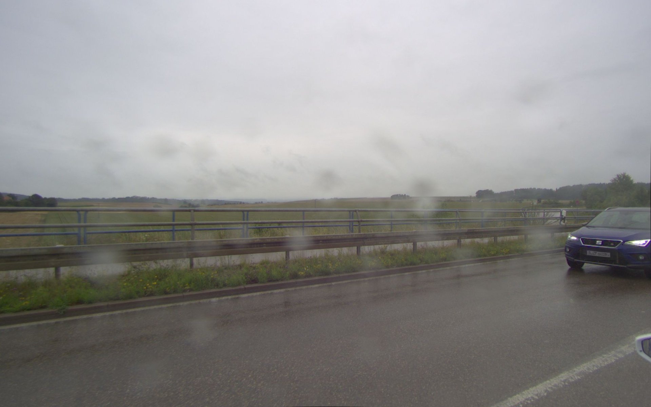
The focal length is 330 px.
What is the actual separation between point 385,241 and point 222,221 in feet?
13.1

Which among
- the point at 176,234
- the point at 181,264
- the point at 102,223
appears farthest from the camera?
the point at 176,234

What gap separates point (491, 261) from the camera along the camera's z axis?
9.71 m

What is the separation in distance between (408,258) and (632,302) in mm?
4980

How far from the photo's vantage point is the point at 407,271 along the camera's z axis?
8.11 m

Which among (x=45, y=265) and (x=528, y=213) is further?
(x=528, y=213)

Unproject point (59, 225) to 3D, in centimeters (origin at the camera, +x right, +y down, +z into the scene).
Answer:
(-419, 29, 521)

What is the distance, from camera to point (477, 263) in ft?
32.4

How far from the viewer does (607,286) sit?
7869 millimetres

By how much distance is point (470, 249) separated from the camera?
990 centimetres

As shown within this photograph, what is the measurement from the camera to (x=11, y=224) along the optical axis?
16.2 ft

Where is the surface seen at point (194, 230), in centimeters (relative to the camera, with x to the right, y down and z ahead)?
(-402, 72, 1007)

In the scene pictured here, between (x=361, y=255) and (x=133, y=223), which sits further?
(x=361, y=255)

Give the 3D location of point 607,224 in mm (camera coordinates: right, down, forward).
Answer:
(6727, 424, 8027)

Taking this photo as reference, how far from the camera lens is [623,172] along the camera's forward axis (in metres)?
61.0

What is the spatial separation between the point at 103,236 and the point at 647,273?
1328 centimetres

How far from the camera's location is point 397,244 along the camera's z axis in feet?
30.8

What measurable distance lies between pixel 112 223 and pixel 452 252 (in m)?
8.14

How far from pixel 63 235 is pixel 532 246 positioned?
47.1 feet

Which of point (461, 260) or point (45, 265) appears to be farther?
point (461, 260)

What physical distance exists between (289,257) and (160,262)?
107 inches

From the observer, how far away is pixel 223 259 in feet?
23.1

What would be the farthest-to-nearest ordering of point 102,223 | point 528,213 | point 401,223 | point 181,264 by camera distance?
1. point 528,213
2. point 401,223
3. point 181,264
4. point 102,223
